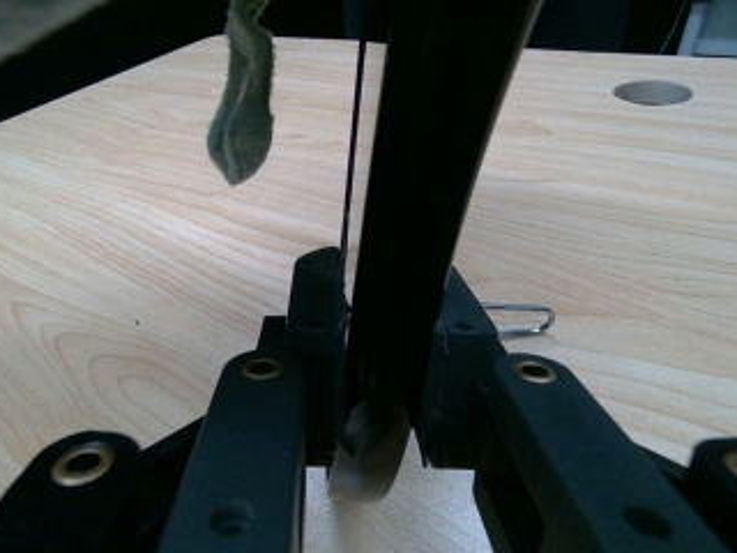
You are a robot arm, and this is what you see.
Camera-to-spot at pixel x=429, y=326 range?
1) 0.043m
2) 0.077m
2) 0.077m
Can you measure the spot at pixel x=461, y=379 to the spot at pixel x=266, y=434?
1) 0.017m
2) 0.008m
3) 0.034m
3) 0.034m
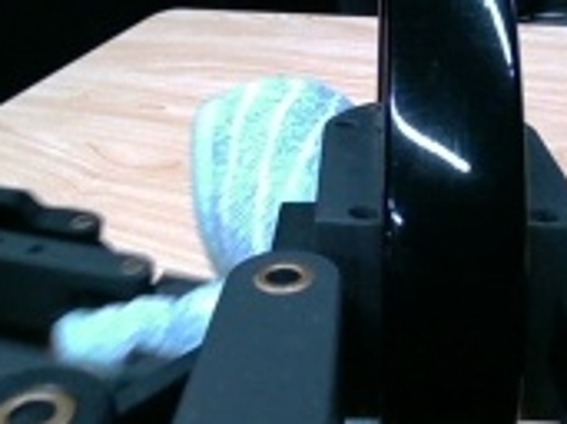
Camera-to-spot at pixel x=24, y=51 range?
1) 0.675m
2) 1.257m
2) 1.257m
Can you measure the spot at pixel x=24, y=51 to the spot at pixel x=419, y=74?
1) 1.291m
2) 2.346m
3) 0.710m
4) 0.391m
1) 1.291m
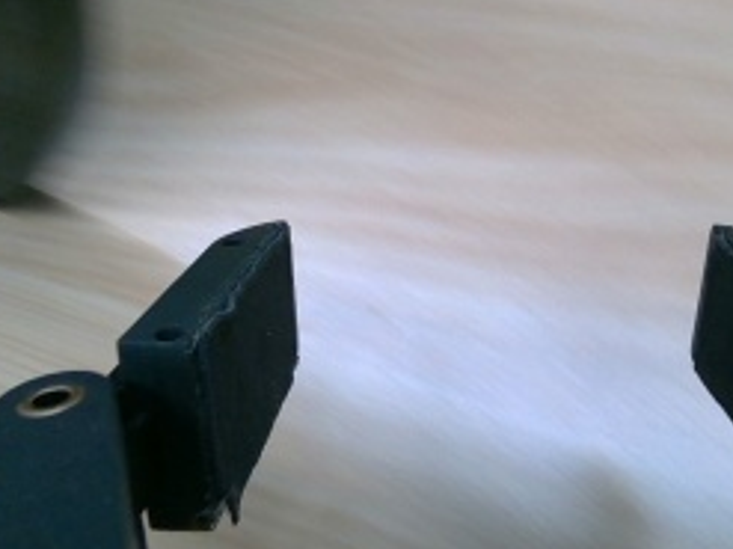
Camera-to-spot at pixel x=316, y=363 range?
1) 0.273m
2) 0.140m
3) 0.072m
2) 0.140m
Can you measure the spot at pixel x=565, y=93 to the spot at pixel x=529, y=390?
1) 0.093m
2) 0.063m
1) 0.093m
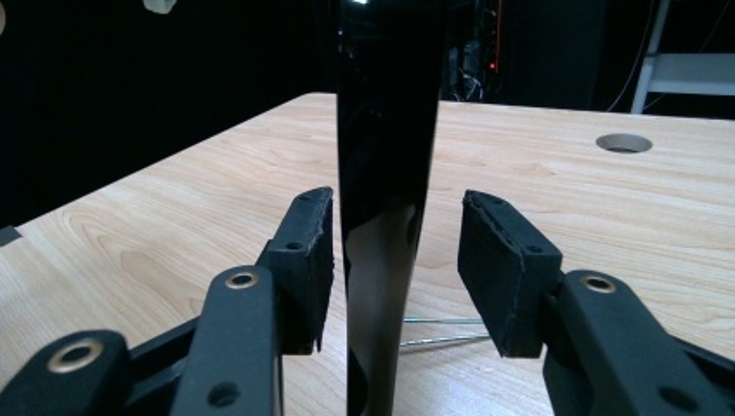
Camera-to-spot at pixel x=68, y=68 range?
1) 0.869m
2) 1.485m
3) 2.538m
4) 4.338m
1) 0.869m
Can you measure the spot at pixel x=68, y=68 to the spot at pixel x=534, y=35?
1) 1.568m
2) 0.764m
1) 1.568m
